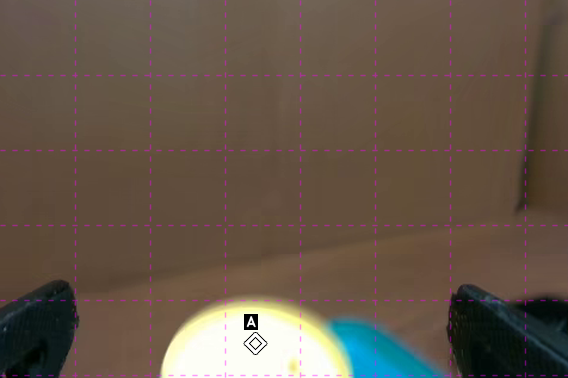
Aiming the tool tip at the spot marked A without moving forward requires 0.7 cm to the left and 29.7 cm down.
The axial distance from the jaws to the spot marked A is 23.0 cm.
